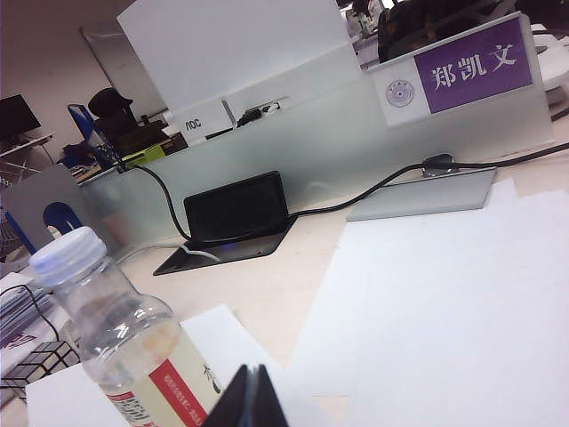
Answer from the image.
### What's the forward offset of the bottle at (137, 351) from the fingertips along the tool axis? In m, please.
0.108 metres or so.

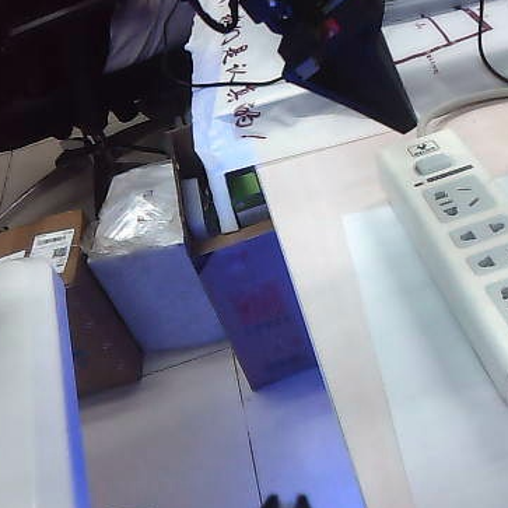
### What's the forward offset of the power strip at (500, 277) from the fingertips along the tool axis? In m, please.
0.203 metres or so.

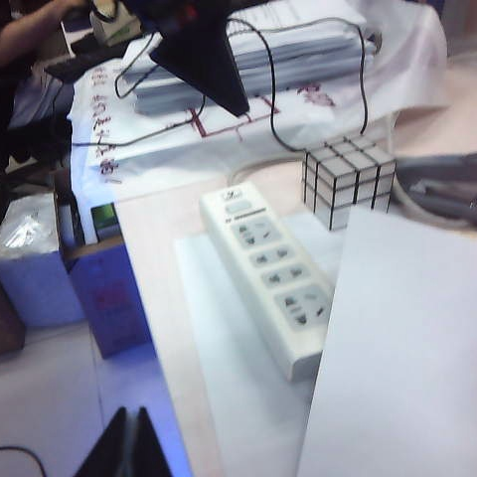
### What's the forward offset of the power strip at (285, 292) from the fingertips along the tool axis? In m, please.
0.191 metres or so.

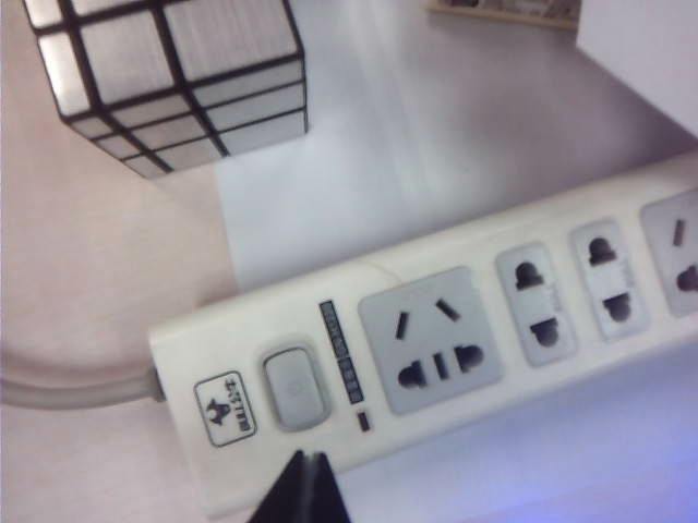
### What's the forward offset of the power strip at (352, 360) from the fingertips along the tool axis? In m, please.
0.042 metres or so.

